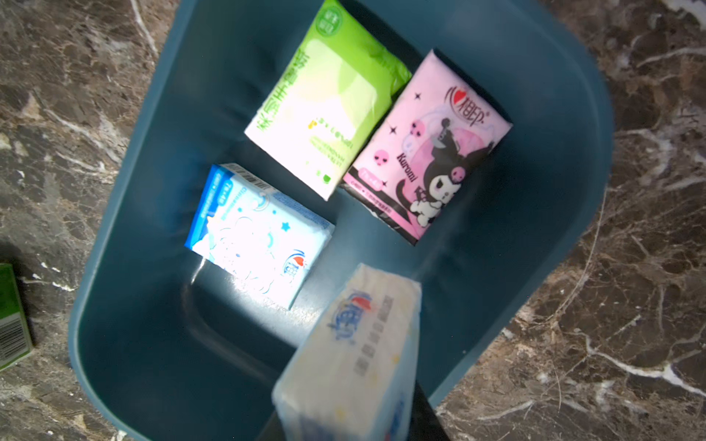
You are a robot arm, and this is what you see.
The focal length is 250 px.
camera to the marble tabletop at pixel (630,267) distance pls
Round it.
16 cm or so.
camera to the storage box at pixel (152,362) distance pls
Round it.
15 cm or so.
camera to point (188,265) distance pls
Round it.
17 cm or so.
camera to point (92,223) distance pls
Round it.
18 cm or so.
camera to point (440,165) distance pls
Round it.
12 cm or so.
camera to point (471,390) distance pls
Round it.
19 cm or so.
